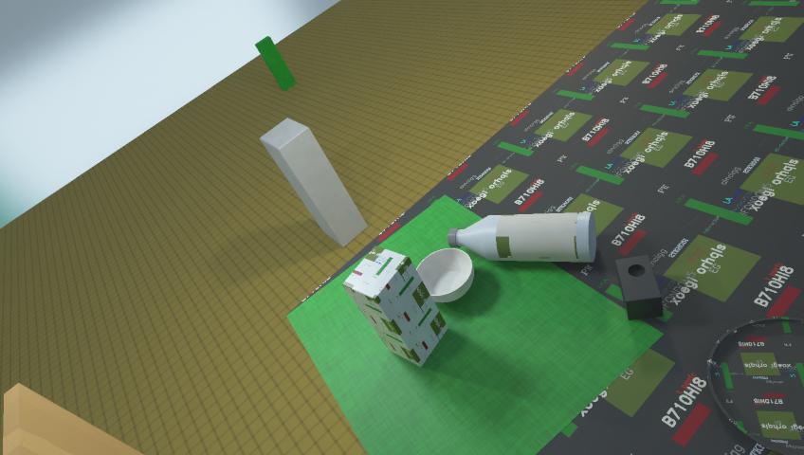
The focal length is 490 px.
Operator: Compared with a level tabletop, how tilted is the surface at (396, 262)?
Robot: 1 deg.
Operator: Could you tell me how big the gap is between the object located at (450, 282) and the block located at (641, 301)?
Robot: 18.6 centimeters.
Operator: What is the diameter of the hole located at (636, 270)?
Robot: 1.9 centimeters.
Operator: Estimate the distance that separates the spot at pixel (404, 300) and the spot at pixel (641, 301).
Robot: 27.6 centimeters.
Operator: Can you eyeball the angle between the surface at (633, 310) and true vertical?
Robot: 0 deg.
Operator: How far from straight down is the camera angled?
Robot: 51 deg.
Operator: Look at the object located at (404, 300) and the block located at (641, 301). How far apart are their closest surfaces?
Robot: 22.9 centimeters.
